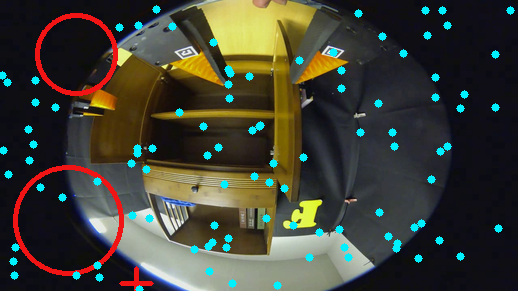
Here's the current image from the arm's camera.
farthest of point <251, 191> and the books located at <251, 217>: The books located at <251, 217>.
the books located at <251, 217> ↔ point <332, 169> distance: 26.3 inches.
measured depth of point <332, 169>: 32.6 inches.
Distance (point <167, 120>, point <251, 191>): 20.6 inches.
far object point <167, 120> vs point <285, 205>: Point <285, 205>.
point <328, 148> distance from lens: 33.2 inches.
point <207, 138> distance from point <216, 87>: 14.4 inches.
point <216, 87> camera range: 27.6 inches.
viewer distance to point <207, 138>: 29.5 inches.
